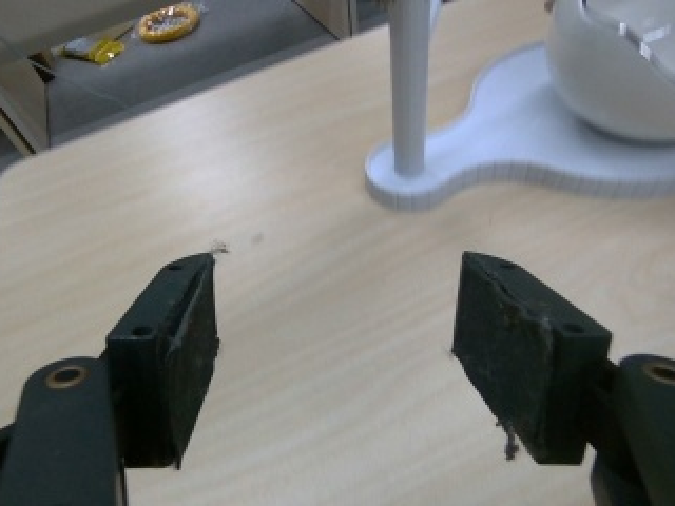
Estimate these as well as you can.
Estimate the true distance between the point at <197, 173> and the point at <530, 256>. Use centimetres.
24.5 centimetres
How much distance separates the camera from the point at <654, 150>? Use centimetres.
30.1 centimetres
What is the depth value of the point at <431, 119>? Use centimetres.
36.3 centimetres
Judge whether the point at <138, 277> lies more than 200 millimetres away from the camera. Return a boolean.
True
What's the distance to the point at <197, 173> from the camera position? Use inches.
13.9 inches
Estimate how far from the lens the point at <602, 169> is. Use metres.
0.295 metres
